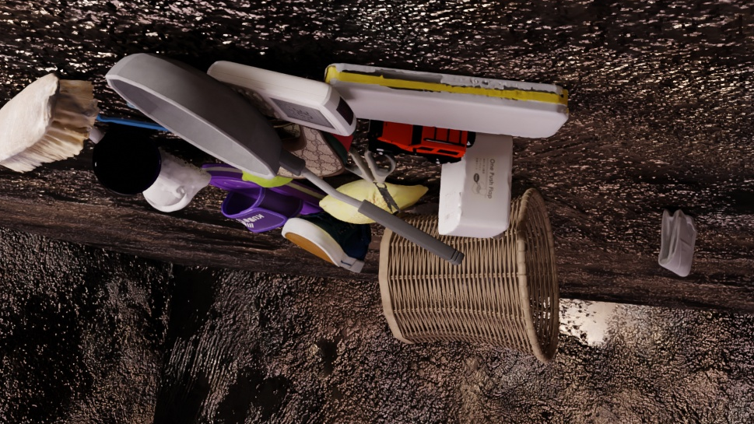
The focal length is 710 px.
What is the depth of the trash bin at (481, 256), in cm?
121.8
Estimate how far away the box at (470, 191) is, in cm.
79.7
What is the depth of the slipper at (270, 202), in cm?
116.3
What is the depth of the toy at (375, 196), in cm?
105.8
